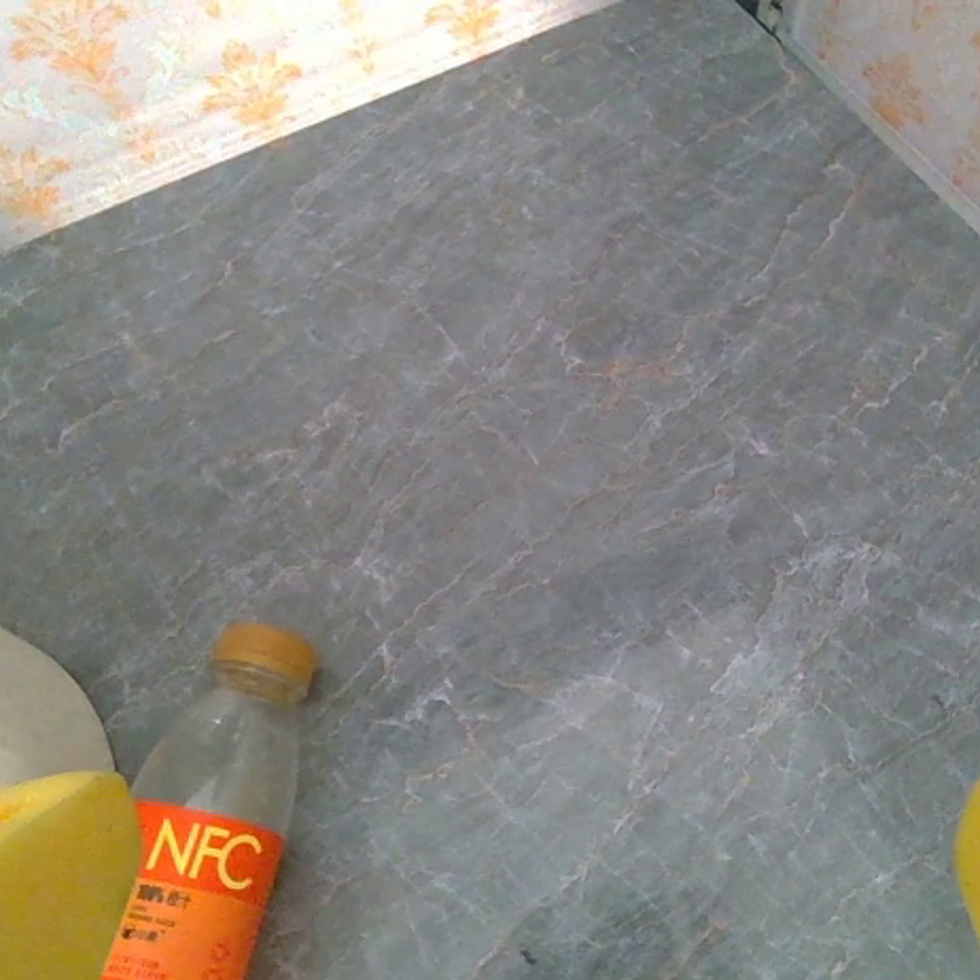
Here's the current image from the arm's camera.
Relative to the end effector, the orange NFC bottle falls on the left.
The orange NFC bottle appears at a camera distance of 29.0 centimetres.
